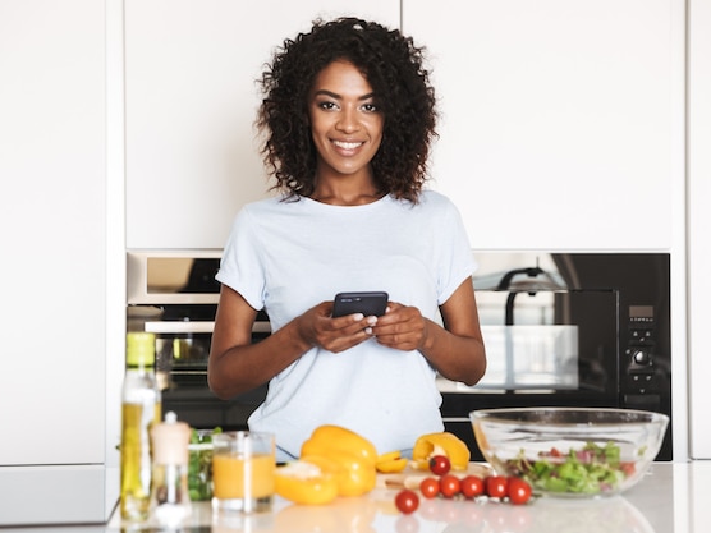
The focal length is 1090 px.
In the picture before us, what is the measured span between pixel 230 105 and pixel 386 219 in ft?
2.91

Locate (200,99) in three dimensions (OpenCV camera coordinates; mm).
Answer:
(-394, -425, 2751)

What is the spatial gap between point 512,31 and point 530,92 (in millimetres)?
166

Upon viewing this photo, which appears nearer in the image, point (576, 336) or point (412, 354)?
point (412, 354)

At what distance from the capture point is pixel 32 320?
2.67 m

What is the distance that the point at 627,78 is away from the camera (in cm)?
288

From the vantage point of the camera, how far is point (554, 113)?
9.38ft

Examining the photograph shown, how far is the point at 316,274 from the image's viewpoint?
1952mm

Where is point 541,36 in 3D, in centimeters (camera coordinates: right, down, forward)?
(49, -60, 286)

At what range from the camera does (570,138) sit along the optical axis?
9.39ft

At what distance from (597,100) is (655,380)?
0.75 meters

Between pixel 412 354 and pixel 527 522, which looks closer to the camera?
pixel 527 522

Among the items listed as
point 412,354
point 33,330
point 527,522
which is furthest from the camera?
point 33,330

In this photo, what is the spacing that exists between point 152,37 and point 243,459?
5.54ft

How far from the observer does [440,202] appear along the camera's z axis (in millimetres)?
2063

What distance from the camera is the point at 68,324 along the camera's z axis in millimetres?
2677

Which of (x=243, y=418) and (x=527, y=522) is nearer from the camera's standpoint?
(x=527, y=522)

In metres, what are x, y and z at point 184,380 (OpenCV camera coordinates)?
(-0.43, 0.29, 2.76)

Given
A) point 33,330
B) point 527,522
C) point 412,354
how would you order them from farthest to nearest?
point 33,330
point 412,354
point 527,522

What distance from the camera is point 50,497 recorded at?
144 centimetres

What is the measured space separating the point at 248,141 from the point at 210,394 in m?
0.65

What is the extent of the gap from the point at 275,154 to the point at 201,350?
2.62ft

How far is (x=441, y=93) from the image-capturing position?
111 inches
